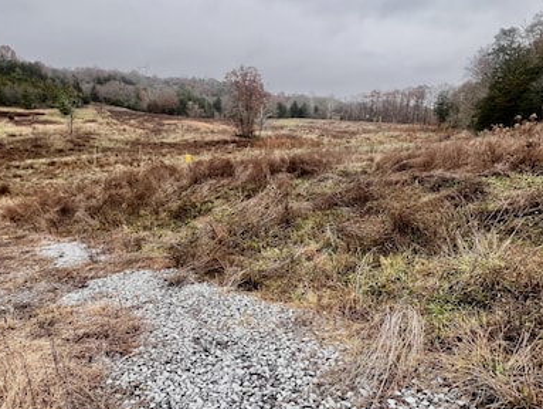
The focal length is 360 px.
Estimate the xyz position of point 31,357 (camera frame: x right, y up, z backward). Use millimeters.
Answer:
(-2564, -1635, -3567)

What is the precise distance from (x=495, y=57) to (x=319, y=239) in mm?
35083

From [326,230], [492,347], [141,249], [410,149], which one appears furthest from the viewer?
[410,149]

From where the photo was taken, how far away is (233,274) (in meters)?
5.63

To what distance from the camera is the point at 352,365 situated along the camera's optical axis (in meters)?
3.21

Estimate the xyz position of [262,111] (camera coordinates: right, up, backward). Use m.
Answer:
(-1.20, 10.72, -43.85)

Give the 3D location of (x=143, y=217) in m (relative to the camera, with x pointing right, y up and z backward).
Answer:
(-3.73, -0.44, -10.23)

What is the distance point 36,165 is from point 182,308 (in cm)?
2625

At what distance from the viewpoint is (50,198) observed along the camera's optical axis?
13.7 m

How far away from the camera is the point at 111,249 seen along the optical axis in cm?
797

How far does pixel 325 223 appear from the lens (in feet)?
23.0

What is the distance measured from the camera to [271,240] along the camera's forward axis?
6.90 meters

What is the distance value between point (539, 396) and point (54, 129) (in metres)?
47.7

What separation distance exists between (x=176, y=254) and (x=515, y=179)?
21.0 feet

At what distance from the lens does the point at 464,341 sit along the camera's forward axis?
10.7ft

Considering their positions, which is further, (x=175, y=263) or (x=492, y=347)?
(x=175, y=263)

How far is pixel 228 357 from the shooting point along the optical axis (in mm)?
3555

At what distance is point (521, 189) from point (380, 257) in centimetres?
284

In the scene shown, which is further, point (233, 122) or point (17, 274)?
point (233, 122)

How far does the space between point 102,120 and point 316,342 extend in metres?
57.0

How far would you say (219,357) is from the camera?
358 cm

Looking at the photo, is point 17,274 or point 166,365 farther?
point 17,274

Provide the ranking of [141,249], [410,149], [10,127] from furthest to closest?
[10,127] > [410,149] > [141,249]
